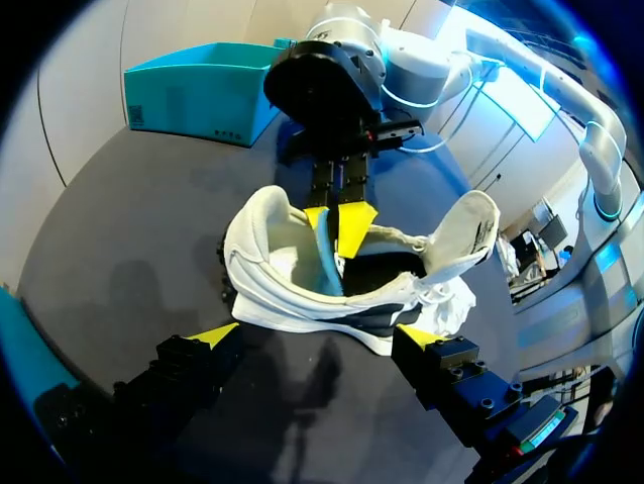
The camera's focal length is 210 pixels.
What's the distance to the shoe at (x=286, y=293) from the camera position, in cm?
13.4 cm

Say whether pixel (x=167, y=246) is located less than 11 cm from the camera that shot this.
no

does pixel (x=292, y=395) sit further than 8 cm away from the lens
yes

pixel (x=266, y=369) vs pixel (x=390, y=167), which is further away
pixel (x=390, y=167)

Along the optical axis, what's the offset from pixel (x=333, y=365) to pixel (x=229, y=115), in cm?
8.3 cm

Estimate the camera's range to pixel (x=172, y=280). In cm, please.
17.6 cm

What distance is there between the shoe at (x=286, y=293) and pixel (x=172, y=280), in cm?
13.6 cm

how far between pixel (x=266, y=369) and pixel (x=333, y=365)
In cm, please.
6.5 cm

